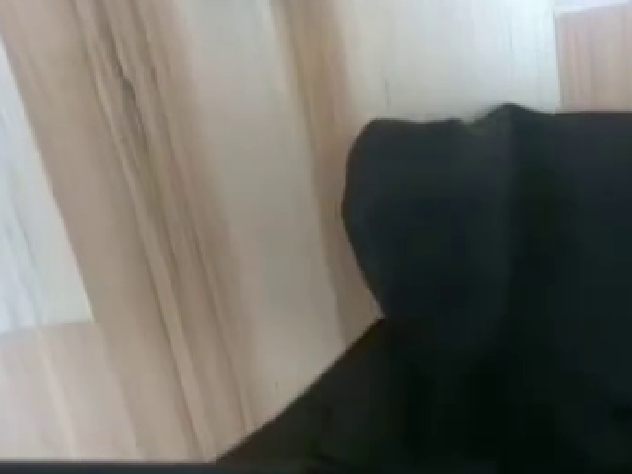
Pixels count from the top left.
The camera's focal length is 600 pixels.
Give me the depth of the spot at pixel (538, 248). About 90 mm
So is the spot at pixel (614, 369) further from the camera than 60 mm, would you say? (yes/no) Yes
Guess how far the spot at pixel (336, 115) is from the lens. About 90 mm
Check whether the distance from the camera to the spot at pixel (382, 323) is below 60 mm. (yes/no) No
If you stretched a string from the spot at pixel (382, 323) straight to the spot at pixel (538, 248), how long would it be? About 28 mm
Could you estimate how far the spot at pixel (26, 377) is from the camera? About 109 mm
